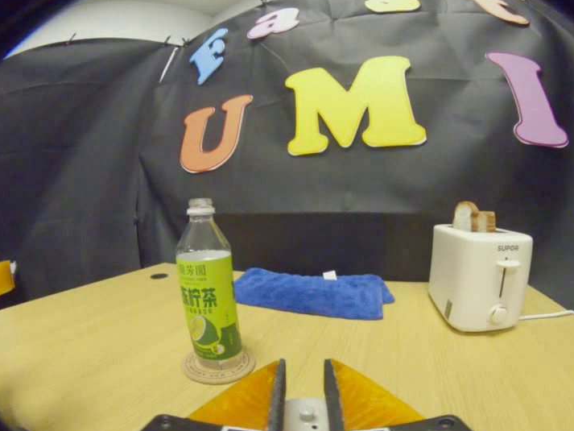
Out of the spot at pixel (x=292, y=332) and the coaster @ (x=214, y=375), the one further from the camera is the spot at pixel (x=292, y=332).
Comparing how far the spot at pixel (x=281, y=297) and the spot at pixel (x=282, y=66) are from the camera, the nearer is the spot at pixel (x=281, y=297).
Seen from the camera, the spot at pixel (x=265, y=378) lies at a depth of 10.1 centimetres.
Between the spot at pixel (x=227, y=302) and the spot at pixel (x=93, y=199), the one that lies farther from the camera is the spot at pixel (x=93, y=199).
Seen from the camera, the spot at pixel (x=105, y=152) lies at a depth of 85.0 centimetres.
